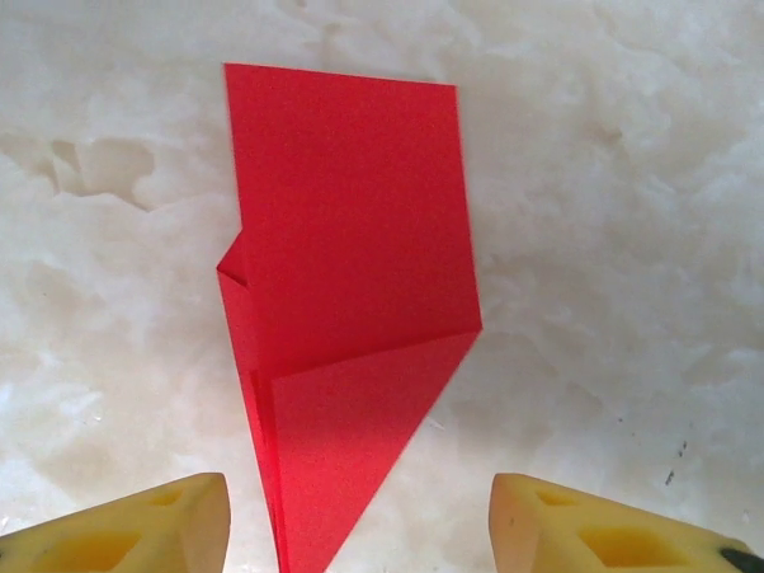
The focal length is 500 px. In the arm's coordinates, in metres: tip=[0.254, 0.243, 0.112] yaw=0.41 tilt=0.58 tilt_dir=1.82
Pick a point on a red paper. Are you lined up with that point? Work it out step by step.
Red paper: at (348, 282)
Going straight down, the gripper lands at: (333, 436)
Error right in the image ≈ 0.006 m
Error up in the image ≈ 0.055 m
Image right, in the arm's axes = (cos(yaw), sin(yaw)) = (cos(0.41), sin(0.41)) = (0.917, 0.399)
Image up, in the arm's axes = (-sin(yaw), cos(yaw)) = (-0.399, 0.917)
Move = error right × image right + error up × image up = 0.006 × (0.917, 0.399) + 0.055 × (-0.399, 0.917) = (-0.016, 0.053) m
New position = tip + move = (0.254, 0.243) + (-0.016, 0.053) = (0.238, 0.296) m
Distance to move = √((-0.016)² + 0.053²) = 0.055 m
Lined up (within 0.02 m)? 0.055 ≥ 0.02, so no
